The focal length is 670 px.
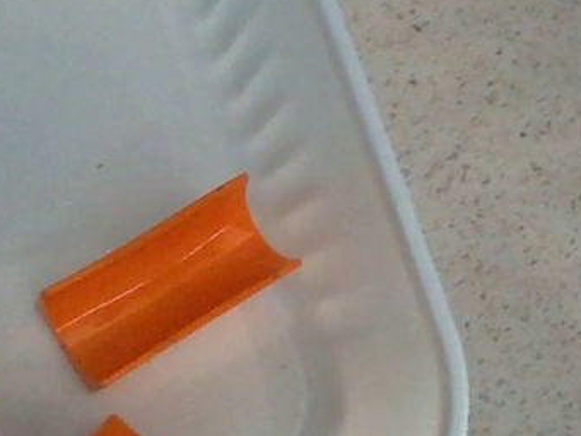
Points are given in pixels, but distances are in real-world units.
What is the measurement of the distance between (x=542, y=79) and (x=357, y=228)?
0.563 feet

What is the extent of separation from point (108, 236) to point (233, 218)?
0.042 metres

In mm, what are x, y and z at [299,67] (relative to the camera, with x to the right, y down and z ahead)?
(3, -45, 205)

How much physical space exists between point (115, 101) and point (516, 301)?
17.5 centimetres

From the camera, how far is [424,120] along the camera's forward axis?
0.281m

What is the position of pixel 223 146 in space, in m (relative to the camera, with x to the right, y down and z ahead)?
(-0.023, -0.024, 0.234)

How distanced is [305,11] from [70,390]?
130 millimetres

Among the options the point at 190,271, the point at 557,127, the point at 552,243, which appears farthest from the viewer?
the point at 557,127

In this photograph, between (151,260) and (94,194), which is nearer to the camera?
(151,260)

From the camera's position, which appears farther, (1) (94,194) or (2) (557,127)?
(2) (557,127)

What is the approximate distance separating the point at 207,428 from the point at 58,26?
139 mm

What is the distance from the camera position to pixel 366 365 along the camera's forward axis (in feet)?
0.659

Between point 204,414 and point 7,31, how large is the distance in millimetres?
136

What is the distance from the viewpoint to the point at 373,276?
0.193 meters

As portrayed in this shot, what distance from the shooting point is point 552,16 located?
0.333 meters

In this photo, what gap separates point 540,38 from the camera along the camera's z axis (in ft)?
1.068

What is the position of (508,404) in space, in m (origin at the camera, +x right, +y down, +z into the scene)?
(0.087, 0.074, 0.257)

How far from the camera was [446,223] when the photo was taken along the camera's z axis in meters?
0.271

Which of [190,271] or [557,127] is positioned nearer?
[190,271]

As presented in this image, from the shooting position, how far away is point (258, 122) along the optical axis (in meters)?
0.228

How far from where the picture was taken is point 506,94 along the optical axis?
1.003ft

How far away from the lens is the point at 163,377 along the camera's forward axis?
205 mm

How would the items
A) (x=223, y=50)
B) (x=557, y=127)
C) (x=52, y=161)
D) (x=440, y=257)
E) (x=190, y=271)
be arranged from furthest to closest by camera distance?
(x=557, y=127), (x=440, y=257), (x=223, y=50), (x=52, y=161), (x=190, y=271)
